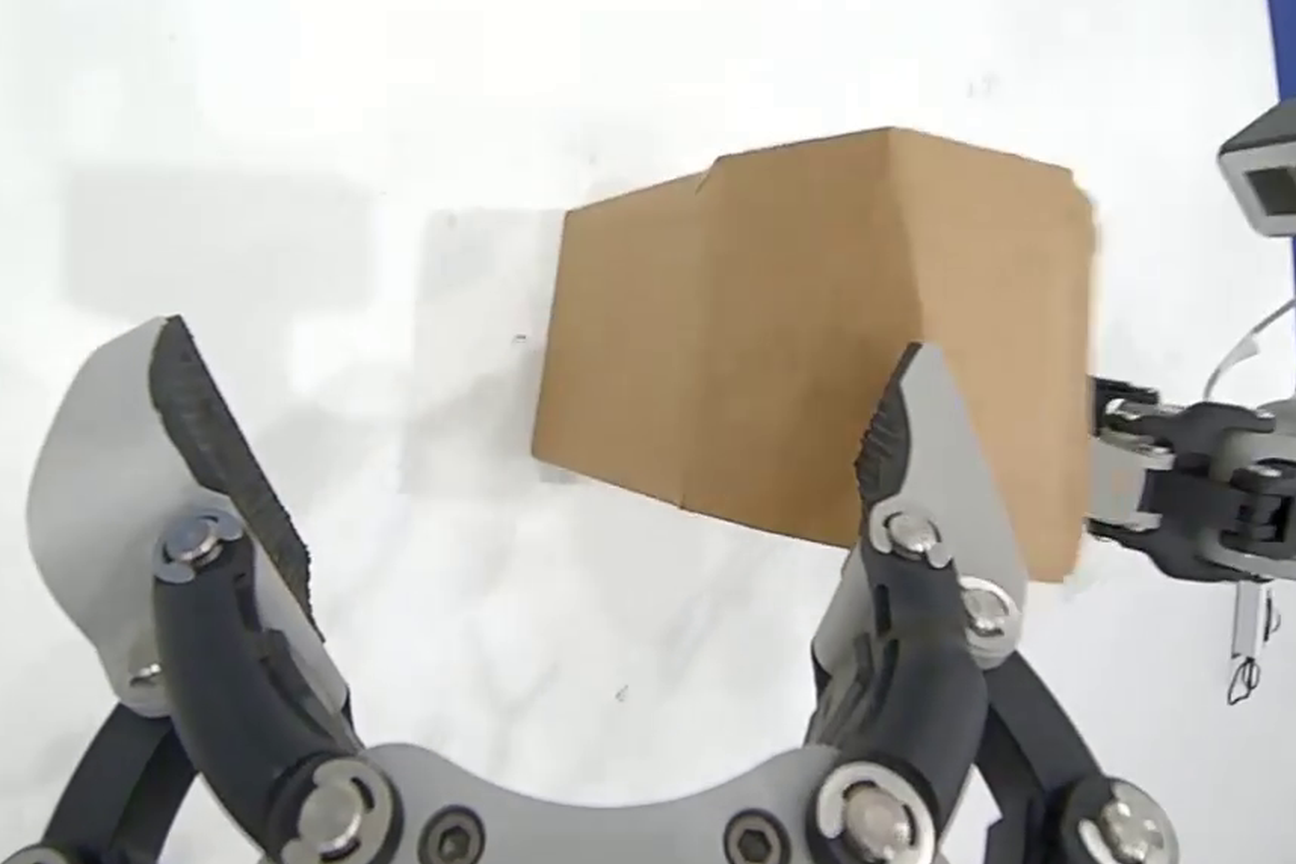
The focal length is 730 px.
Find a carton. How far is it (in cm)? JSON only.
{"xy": [811, 345], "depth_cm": 13.2}
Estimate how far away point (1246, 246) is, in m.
0.516
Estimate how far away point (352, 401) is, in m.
0.196
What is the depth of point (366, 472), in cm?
19.8
